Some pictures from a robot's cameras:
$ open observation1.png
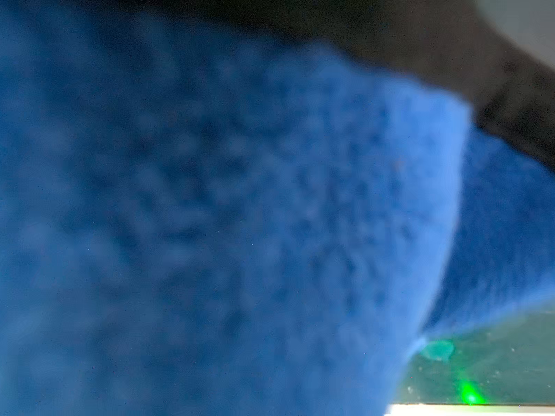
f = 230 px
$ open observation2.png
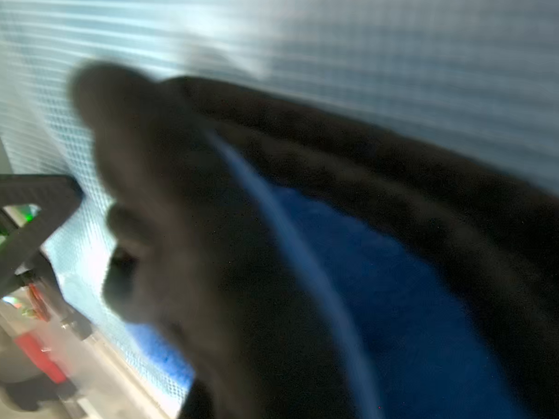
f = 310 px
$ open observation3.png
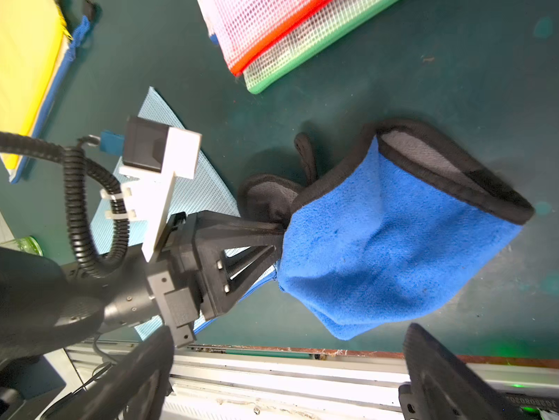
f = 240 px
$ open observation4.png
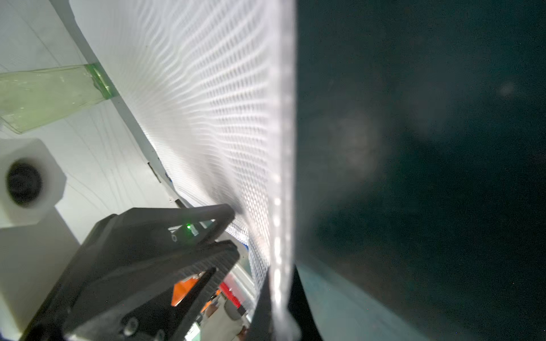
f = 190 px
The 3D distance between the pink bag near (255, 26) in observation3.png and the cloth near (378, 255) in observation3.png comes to 200 mm.
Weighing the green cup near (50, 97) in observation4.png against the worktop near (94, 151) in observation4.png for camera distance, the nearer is the green cup.
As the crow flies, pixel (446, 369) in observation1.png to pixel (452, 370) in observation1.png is 4 mm.
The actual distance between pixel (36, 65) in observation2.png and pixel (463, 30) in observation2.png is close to 137 mm.
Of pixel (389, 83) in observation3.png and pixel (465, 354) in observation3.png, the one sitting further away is pixel (465, 354) in observation3.png.
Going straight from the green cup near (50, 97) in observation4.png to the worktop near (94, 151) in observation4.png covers 206 mm.
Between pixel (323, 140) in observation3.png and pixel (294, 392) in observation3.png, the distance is 295 mm.
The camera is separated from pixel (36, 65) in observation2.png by 116 mm.
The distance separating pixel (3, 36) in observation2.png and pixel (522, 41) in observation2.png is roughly 163 mm.
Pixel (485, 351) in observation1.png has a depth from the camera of 112 mm.
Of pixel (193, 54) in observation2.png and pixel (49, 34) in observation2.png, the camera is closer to pixel (193, 54) in observation2.png.
